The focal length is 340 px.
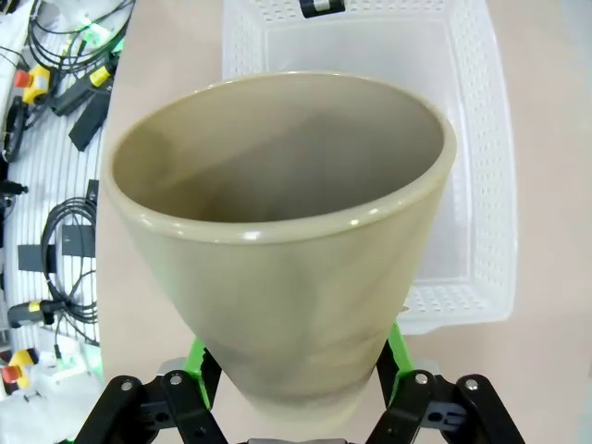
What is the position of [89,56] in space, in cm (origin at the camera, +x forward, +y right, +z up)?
(52.0, -42.3, 35.8)

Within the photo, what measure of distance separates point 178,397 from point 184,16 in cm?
44.1

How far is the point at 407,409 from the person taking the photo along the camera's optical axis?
3.22 inches

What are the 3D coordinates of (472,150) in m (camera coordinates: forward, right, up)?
(0.284, 0.167, 0.079)

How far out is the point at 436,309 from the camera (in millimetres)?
240

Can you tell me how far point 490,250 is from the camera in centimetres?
26.1

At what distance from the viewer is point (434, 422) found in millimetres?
88

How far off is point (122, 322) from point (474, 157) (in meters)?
0.428

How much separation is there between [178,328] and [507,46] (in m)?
0.479

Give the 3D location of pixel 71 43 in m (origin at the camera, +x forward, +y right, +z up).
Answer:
(0.494, -0.462, 0.387)

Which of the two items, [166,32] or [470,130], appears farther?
[166,32]

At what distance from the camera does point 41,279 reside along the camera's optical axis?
0.576 m

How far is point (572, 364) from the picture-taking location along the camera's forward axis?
0.824ft

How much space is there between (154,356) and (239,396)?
0.367ft

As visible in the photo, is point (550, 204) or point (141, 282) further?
point (141, 282)

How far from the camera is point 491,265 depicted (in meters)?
0.257

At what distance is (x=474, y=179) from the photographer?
28.3 cm

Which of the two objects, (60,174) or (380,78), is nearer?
(380,78)

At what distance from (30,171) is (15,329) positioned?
39.1 centimetres

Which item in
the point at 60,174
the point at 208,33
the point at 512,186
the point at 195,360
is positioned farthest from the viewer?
the point at 60,174

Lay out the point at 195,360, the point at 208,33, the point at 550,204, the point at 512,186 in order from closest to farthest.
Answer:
1. the point at 195,360
2. the point at 512,186
3. the point at 550,204
4. the point at 208,33

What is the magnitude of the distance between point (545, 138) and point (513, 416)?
29.3cm

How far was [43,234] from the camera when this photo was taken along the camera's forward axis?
0.542 m
